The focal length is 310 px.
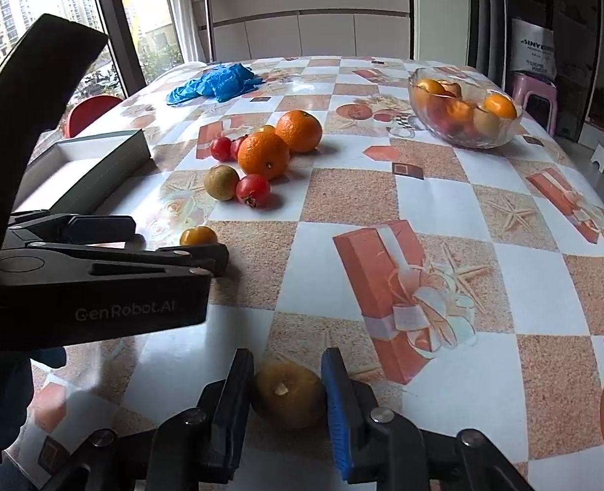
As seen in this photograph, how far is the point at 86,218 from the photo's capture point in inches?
6.17

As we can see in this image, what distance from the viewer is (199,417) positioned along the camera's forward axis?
69mm

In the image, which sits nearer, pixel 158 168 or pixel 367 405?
pixel 367 405

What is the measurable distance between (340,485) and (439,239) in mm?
144

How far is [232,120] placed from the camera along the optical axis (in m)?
0.33

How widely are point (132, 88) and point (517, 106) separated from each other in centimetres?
153.2

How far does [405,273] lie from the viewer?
158mm

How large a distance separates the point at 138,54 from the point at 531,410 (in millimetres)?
1711

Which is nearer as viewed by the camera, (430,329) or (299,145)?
(430,329)

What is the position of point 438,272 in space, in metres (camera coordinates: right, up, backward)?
(0.075, -0.013, -0.156)

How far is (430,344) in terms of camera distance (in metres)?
0.13

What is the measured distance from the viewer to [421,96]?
0.24 meters

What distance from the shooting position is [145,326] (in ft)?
0.29

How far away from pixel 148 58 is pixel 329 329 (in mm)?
1826

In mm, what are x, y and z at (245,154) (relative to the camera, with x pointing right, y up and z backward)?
(-40, 65, -209)

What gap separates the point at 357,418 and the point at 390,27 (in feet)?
5.60

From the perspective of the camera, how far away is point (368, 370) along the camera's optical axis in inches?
4.78

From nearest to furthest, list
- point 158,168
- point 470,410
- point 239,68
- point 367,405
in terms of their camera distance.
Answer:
point 367,405 → point 470,410 → point 158,168 → point 239,68

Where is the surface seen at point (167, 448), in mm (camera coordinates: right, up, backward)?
(-31, -47, -55)

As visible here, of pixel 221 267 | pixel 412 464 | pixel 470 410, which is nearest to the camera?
pixel 412 464

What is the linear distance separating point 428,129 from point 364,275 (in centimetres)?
21.4

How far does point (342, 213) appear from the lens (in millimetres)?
194

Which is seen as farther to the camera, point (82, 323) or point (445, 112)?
point (445, 112)
